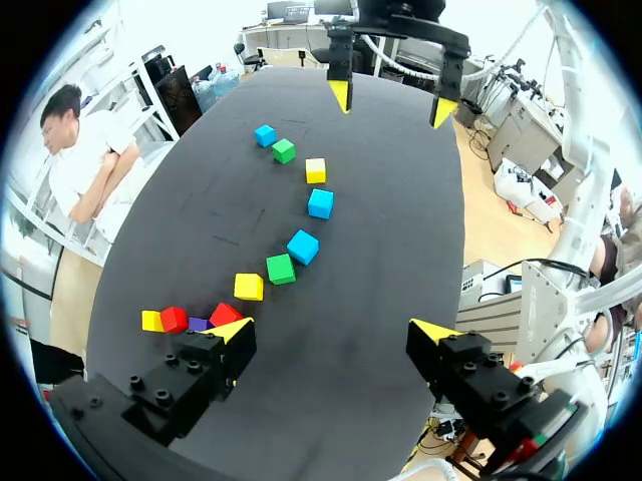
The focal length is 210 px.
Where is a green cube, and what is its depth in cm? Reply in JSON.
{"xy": [279, 265], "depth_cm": 25.7}
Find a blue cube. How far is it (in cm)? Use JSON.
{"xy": [304, 246], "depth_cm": 26.7}
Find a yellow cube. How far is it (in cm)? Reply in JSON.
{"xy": [248, 285], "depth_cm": 24.5}
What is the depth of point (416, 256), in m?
0.30
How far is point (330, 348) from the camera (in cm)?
24.7
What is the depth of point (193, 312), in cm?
25.2
